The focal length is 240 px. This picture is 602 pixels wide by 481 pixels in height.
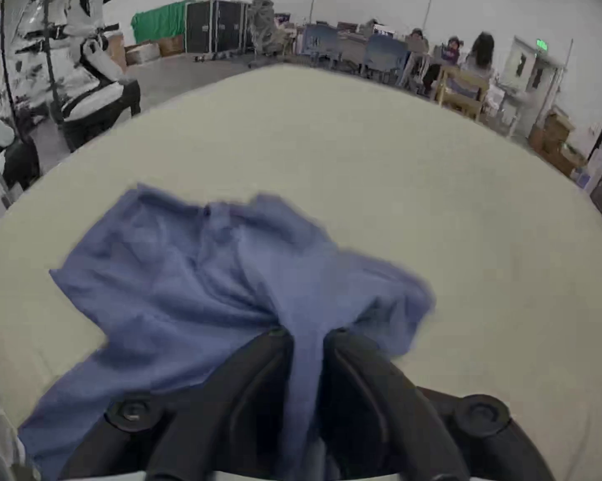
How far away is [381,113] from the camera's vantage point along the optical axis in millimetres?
665

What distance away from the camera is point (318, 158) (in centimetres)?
40.8

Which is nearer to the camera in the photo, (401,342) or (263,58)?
(401,342)

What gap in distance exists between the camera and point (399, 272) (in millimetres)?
258

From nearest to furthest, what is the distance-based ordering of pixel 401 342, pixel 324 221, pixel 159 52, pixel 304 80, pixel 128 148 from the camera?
1. pixel 401 342
2. pixel 324 221
3. pixel 128 148
4. pixel 304 80
5. pixel 159 52

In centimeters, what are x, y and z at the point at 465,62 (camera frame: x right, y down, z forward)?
(166.2, -174.9, 151.1)

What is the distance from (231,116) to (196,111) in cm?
11.0

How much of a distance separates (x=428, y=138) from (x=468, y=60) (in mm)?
2162

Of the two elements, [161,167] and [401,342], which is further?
[161,167]

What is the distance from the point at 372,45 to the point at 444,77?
89.4cm

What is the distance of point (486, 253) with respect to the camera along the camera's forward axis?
0.979 ft

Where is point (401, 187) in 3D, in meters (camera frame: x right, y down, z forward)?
(0.177, -0.092, 0.384)

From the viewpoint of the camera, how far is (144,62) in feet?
13.16

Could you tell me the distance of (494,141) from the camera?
2.638 feet

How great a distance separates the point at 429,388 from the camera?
0.18 meters

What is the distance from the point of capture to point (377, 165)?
42.3 cm

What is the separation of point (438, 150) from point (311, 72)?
0.87 metres

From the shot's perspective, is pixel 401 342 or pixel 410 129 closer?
pixel 401 342

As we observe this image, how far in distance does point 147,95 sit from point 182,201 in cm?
300.0

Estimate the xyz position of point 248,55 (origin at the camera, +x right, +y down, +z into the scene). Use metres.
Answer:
(-1.310, -4.357, 4.363)

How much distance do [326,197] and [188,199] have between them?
19.8 cm

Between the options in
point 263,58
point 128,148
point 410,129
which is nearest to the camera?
point 128,148

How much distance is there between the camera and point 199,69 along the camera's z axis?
3.08 m
